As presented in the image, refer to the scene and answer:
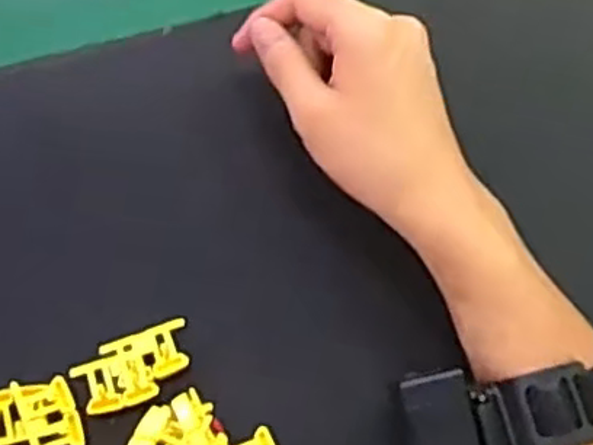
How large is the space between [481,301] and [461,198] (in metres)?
0.049

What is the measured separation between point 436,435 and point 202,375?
119 mm

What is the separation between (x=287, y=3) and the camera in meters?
0.452

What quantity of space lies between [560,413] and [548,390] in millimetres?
11

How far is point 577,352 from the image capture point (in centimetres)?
41.0

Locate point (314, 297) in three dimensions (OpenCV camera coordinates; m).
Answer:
(0.009, 0.039, 0.459)

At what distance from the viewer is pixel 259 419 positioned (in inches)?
17.38

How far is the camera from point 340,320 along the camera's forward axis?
0.460 m

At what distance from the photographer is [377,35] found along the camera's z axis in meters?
0.426

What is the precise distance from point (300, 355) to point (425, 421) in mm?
79

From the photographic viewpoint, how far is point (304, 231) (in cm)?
46.0

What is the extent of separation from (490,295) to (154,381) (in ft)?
0.554

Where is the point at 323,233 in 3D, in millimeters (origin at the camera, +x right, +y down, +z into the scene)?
(14, 6, 462)

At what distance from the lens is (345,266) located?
46.3 centimetres

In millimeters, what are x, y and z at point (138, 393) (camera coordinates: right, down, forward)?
(-78, 85, 432)

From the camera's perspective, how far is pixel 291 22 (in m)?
0.455

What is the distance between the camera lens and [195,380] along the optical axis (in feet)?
1.442

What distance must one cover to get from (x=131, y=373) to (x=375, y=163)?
0.159 m
